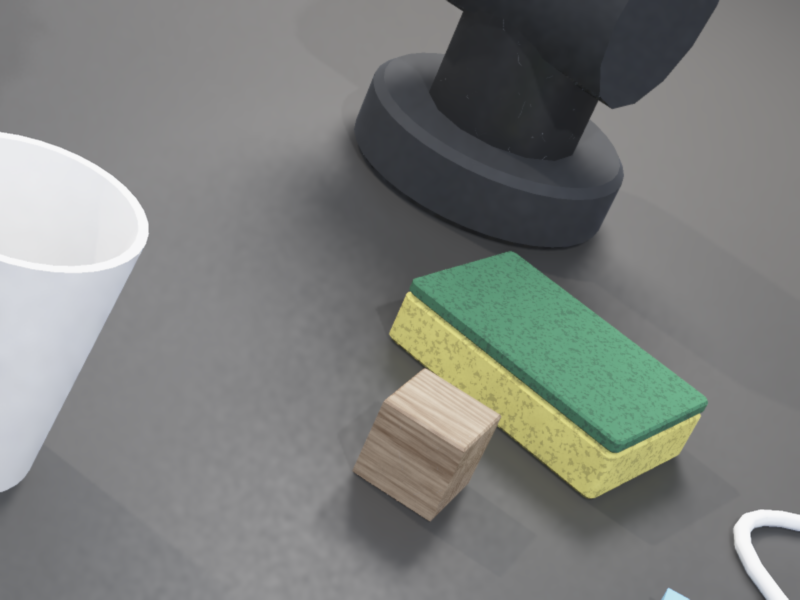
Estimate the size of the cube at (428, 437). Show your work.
True size ≈ 4.6 cm
Edges: (392, 496), (459, 389)
Apparent size = √((459 − 392)² + (496 − 389)²) = 126 px
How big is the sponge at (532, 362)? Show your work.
True size ≈ 12.2 cm
Edges: (420, 277), (664, 461)
Apparent size = √((664 − 420)² + (461 − 277)²) = 306 px
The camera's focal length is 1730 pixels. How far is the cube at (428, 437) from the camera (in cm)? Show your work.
Depth = focal length × true size / apparent size = 1730 × 4.6 / 126 = 63.2 cm
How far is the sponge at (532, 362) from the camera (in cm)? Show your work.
Depth = focal length × true size / apparent size = 1730 × 12.2 / 306 = 69.0 cm
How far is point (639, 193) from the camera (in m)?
0.925
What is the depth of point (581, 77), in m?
0.778
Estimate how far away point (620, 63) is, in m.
0.775
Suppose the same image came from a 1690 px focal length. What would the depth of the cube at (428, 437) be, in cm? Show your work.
Depth = focal length × true size / apparent size = 1690 × 4.6 / 126 = 61.7 cm
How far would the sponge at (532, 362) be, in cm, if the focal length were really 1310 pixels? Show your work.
Depth = focal length × true size / apparent size = 1310 × 12.2 / 306 = 52.2 cm
